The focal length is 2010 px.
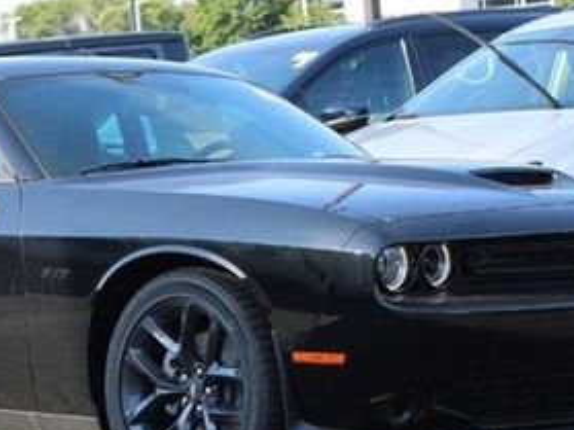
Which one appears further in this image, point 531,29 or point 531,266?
point 531,29

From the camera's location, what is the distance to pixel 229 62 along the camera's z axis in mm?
12955

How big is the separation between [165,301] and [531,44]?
5.41 meters

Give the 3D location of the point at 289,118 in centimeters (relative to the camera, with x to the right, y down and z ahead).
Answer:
(1, -35, 726)

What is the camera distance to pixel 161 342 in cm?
596

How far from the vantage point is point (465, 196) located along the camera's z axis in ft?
19.5

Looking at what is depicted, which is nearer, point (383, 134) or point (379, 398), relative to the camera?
point (379, 398)

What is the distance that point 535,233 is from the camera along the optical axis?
18.8ft

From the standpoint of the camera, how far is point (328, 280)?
5614mm

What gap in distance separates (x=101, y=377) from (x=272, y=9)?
216 feet

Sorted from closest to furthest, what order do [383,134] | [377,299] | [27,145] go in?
[377,299] → [27,145] → [383,134]

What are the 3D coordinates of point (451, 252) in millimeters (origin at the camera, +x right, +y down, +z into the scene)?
(457, 103, 5641)

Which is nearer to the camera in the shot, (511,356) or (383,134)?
(511,356)

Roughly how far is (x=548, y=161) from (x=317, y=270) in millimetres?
4063

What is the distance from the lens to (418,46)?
12778 mm

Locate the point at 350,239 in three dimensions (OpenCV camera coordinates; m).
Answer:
(0.18, 0.07, 5.61)

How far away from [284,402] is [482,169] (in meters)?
1.12

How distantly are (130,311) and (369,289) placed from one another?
0.85m

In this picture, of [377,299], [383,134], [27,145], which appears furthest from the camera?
[383,134]

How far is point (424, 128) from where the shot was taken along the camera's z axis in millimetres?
10428

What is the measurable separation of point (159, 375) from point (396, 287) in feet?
2.72

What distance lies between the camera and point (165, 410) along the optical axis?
19.8ft

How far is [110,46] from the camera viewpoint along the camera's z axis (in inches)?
563
